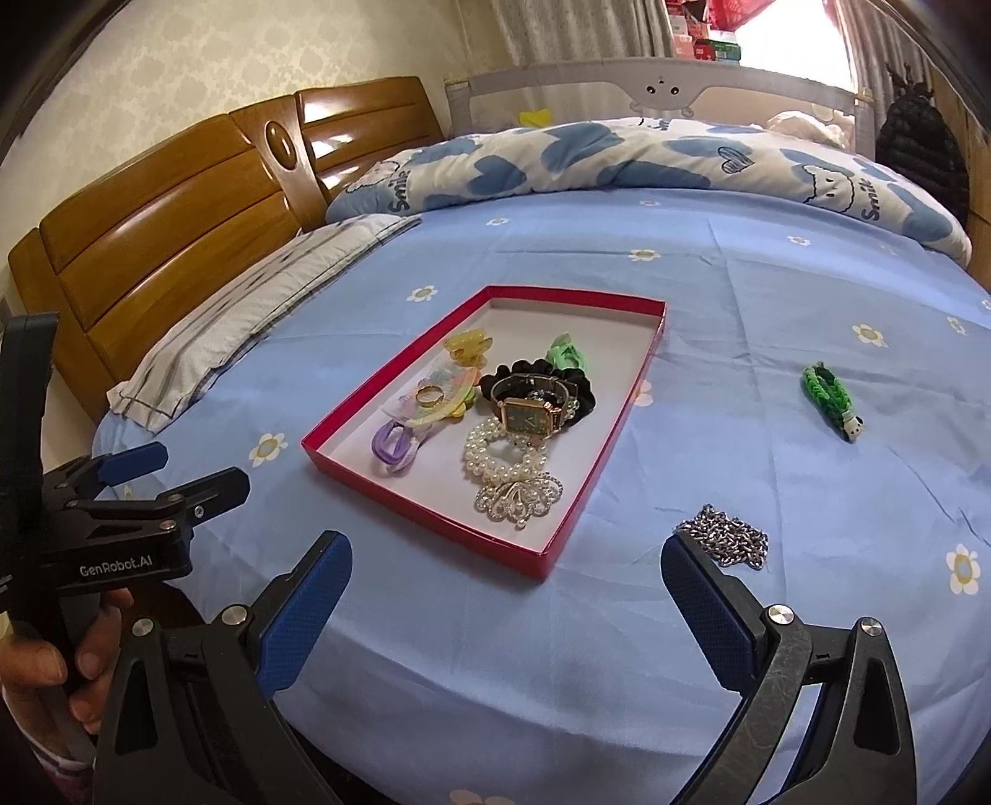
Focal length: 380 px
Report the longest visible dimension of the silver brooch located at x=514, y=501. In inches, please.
1.9 inches
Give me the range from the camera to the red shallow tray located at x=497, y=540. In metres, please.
0.181 metres
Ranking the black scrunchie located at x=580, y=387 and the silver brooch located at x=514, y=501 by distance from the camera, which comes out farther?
the black scrunchie
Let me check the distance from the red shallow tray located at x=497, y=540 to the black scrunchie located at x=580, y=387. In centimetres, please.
14.1 centimetres
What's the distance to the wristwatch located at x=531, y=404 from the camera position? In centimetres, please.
23.3 centimetres
